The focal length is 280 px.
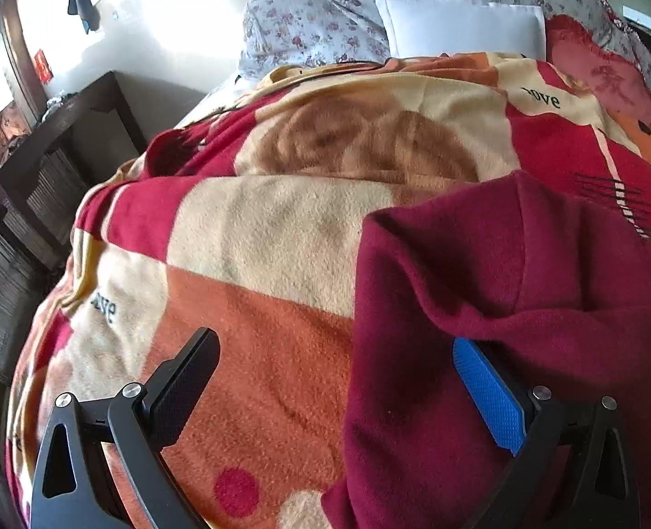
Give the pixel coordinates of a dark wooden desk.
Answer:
[62, 128]

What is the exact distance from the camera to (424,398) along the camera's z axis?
99 millimetres

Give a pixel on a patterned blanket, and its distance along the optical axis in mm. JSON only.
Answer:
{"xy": [271, 231], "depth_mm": 151}

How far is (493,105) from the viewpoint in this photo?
21.7 cm

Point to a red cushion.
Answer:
(601, 80)

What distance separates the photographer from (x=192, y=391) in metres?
0.083

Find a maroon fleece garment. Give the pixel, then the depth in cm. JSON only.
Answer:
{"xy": [545, 277], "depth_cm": 8.7}

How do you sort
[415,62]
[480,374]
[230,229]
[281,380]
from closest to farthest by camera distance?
1. [480,374]
2. [281,380]
3. [230,229]
4. [415,62]

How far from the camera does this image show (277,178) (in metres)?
0.176

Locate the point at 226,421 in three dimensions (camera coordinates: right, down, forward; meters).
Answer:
(-0.055, 0.086, 0.131)

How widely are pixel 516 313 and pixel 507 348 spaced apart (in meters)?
0.014

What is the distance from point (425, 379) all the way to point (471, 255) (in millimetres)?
52

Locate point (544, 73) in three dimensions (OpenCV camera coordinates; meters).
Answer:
(0.303, -0.265, 0.233)

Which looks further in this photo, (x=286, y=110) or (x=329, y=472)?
(x=286, y=110)

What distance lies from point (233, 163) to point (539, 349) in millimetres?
249

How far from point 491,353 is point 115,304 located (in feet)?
0.812

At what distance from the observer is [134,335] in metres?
0.164

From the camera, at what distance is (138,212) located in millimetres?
200

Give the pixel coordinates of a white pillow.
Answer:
(463,25)

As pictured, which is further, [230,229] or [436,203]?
[230,229]

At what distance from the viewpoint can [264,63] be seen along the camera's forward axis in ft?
2.041

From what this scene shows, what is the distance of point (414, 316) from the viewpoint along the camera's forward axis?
0.333ft
